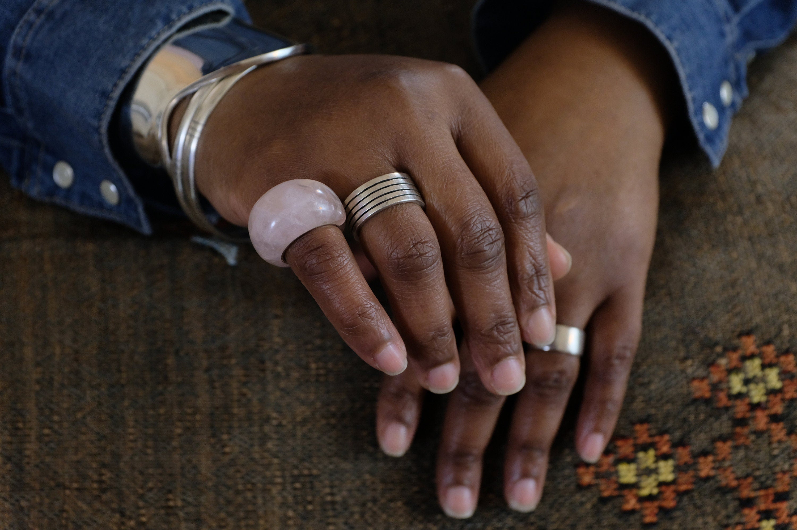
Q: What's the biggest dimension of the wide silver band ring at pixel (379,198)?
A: ~0.020 m
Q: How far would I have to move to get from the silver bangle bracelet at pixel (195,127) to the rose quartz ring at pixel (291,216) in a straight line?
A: ~0.065 m
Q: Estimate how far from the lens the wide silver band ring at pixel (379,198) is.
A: ~0.223 m
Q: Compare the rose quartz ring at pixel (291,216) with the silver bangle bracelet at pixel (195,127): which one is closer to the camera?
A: The rose quartz ring
